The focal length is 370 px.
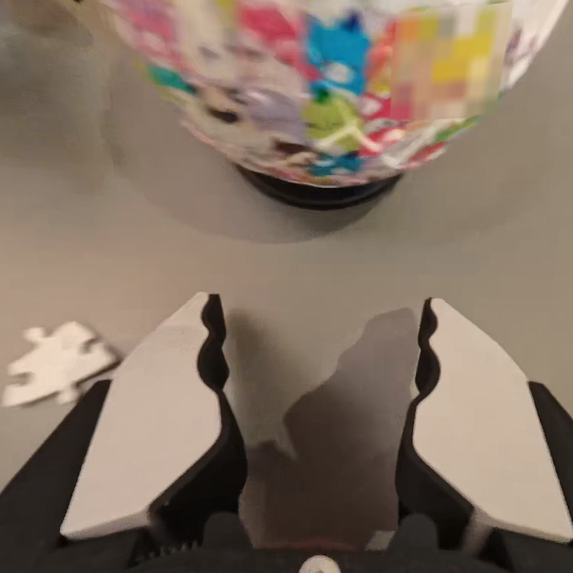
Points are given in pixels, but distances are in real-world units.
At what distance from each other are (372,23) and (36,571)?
0.351 ft

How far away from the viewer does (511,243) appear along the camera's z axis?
15.5cm

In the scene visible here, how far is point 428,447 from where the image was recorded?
6.6 centimetres

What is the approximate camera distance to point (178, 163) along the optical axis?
176 millimetres

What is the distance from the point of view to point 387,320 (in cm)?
14.9

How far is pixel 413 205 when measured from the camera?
16.4 centimetres

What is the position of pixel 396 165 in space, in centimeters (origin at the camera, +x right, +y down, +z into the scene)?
(3.4, -3.5, 11.0)

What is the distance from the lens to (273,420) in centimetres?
14.0

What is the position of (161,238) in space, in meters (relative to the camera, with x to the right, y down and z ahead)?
(-0.051, -0.018, 0.166)

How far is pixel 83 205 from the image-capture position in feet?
0.57

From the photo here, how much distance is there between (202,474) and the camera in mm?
65

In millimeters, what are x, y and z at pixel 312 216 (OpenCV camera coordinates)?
(13, -29, 165)

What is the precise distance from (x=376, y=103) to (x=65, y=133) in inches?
6.06

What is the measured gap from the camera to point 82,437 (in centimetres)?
7.4
